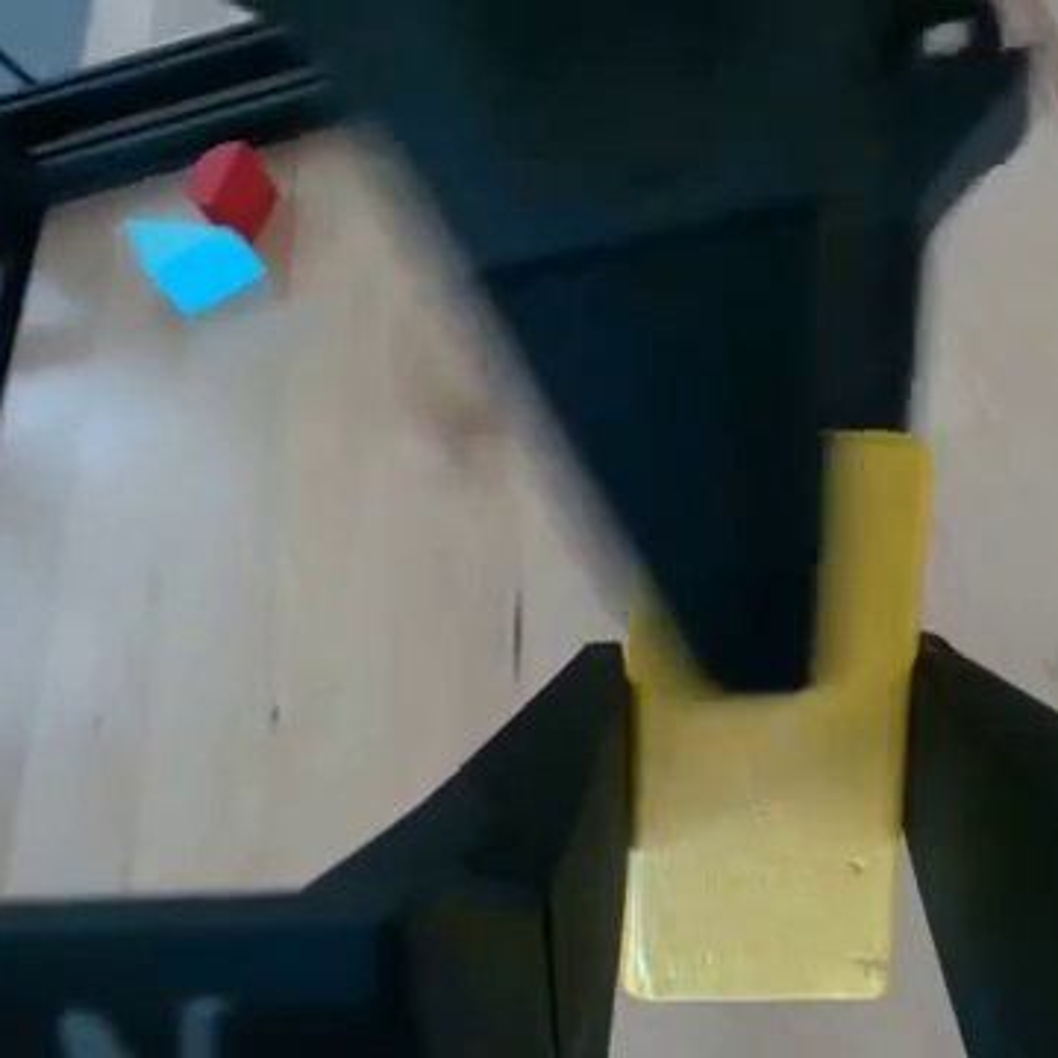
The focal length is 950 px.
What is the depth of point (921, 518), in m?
0.093
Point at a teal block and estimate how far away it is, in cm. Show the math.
Position in the image: (201, 263)
Edge pixels: (150, 276), (230, 233)
Size in pixels = √((230 − 150)² + (276 − 233)²) = 91 px
Actual size ≈ 3.9 cm
Depth = focal length × actual size ÷ size in pixels = 950 × 3.9 ÷ 91 = 40.7 cm
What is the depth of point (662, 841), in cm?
9.7
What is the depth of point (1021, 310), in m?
0.341
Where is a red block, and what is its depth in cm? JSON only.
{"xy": [227, 180], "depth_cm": 41.3}
